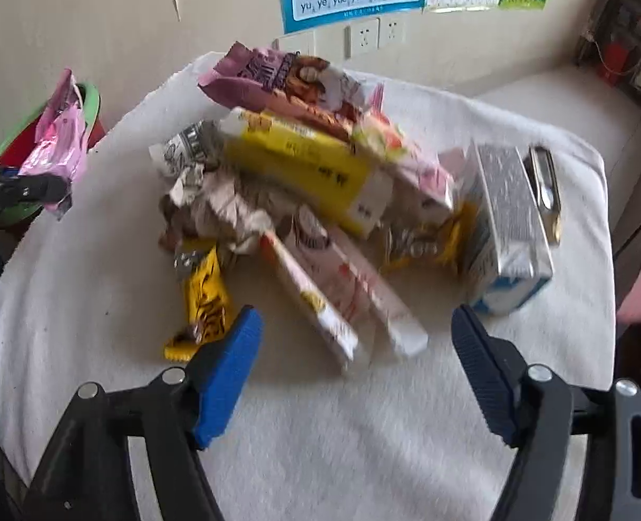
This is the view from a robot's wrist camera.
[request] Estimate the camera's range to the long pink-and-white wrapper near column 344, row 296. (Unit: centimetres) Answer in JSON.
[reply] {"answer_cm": 17.5}
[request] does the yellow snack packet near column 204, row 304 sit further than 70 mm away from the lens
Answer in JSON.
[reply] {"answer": true}
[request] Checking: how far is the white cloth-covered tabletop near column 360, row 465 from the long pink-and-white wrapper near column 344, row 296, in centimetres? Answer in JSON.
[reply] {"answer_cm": 9.8}
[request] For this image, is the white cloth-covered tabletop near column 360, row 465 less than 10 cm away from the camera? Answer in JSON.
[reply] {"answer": false}
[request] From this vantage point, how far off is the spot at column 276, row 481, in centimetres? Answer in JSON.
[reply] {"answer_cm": 15.1}
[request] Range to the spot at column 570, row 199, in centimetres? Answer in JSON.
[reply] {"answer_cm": 22.7}
